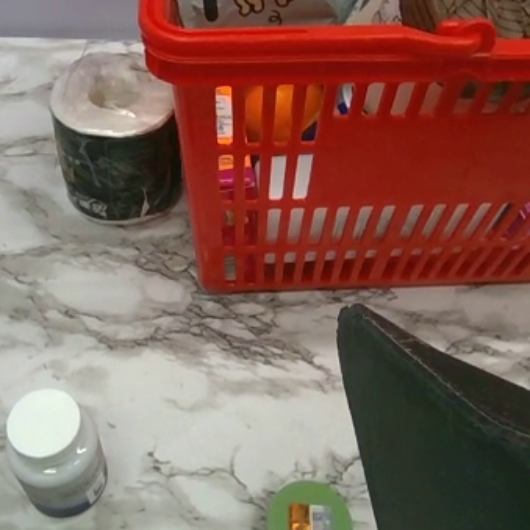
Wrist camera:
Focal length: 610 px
### Right or left: which way to slide the gripper toward the green cap seen at [308, 524]?
right

### Quick one: lateral offset from the jaws to the white cap seen at [46, 418]? [inches]
2.7 inches to the left

### Left of the end effector or right of it, where's the white-capped jar seen at [52, 449]?
left

